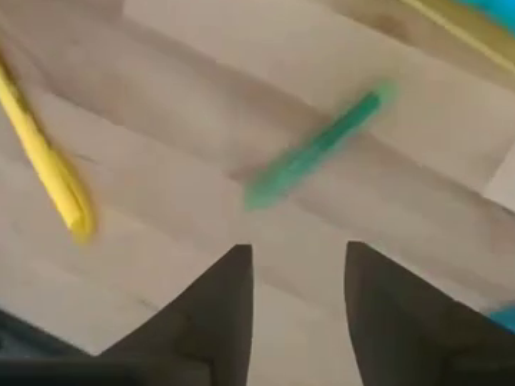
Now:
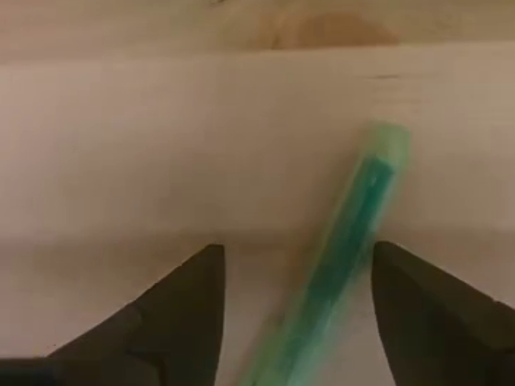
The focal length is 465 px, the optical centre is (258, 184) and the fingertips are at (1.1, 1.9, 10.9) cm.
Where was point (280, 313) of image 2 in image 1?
[294, 146]
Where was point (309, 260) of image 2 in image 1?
[321, 126]
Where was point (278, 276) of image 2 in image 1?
[302, 128]
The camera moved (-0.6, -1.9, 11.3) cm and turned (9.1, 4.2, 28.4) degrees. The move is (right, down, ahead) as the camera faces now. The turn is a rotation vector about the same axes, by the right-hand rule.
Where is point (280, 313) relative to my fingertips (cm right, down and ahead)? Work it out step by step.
Same point in image 1: (294, 146)
Lens distortion: small
With the camera's turn undone = (294, 146) rotated by (-9.1, -4.2, -28.4) degrees = (257, 213)
Shift in y = 213 − 313 = -100 px
Pixels from centre = 213 − 184 = 29 px
Depth = (focal length × move down − pixels from centre × move ahead) ÷ shift = (465 × (-1.9) − 29 × 11.3) ÷ (-100) = (-883.5 − 327.7) ÷ (-100) = -1211.2 ÷ (-100) = 12.1 cm
Right of the camera = (x − centre x) × depth ÷ focal length = (280 − 258) × 12.1 ÷ 465 = 0.6 cm
Down from the camera = (y − centre y) × depth ÷ focal length = (313 − 184) × 12.1 ÷ 465 = 3.4 cm
From the fingertips = (right, down, depth) − fingertips = (0.6, 3.4, 12.1) − (1.1, 1.9, 10.9) = (-0.5, 1.5, 1.2) cm
Would closing now pinch that exact spot? no
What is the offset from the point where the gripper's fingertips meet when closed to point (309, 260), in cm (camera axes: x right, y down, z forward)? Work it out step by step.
Same point in image 1: (321, 126)
Lens distortion: small
With the camera's turn undone = (321, 126) rotated by (-9.1, -4.2, -28.4) degrees = (271, 183)
Shift in y = 183 − 260 = -77 px
Pixels from centre = 183 − 184 = -1 px
Depth = (focal length × move down − pixels from centre × move ahead) ÷ shift = (465 × (-1.9) − (-1) × 11.3) ÷ (-77) = (-883.5 − (-11.3)) ÷ (-77) = -872.2 ÷ (-77) = 11.3 cm
Right of the camera = (x − centre x) × depth ÷ focal length = (309 − 258) × 11.3 ÷ 465 = 1.2 cm
Down from the camera = (y − centre y) × depth ÷ focal length = (260 − 184) × 11.3 ÷ 465 = 1.8 cm
From the fingertips = (right, down, depth) − fingertips = (1.2, 1.8, 11.3) − (1.1, 1.9, 10.9) = (0.1, -0.1, 0.4) cm
Would closing now pinch that exact spot? yes
